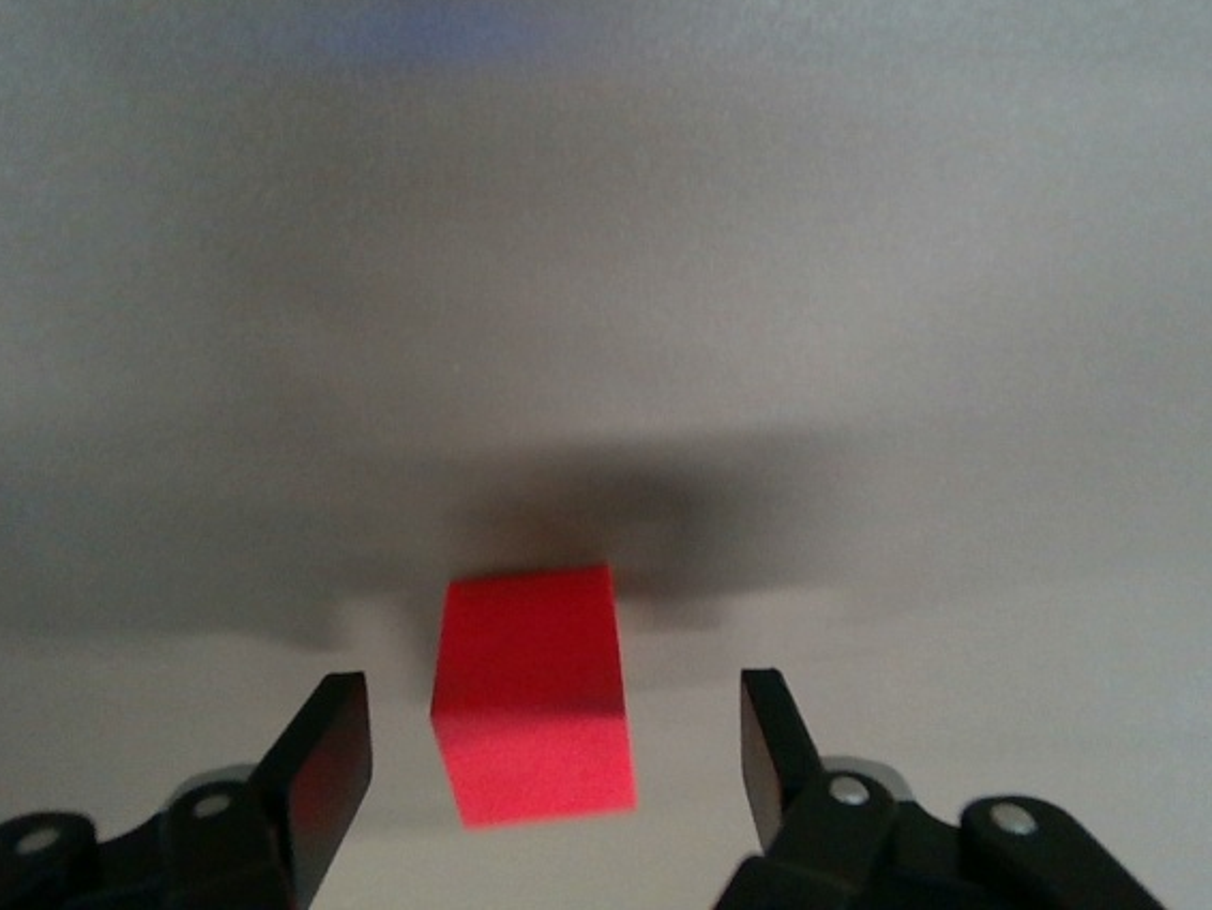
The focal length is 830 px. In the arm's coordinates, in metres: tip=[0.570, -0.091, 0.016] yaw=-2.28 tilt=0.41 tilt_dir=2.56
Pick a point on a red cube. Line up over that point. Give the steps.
Red cube: at (534, 694)
Where the gripper would land: (554, 701)
Error right in the picture ≈ -0.003 m
Error up in the picture ≈ 0.016 m
Picture right, in the arm's axes = (cos(yaw), sin(yaw)) = (cos(-2.28), sin(-2.28)) = (-0.651, -0.759)
Picture up, in the arm's axes = (-sin(yaw), cos(yaw)) = (0.759, -0.651)
Move = error right * picture right + error up * picture up = -0.003 * (-0.651, -0.759) + 0.016 * (0.759, -0.651) = (0.014, -0.008) m
Target = tip + move = (0.570, -0.091) + (0.014, -0.008) = (0.584, -0.099) m
Distance to move = sqrt(0.014^2 + (-0.008)^2) = 0.016 m
Lined up before the move (within 0.02 m)? 0.016 < 0.02, so yes
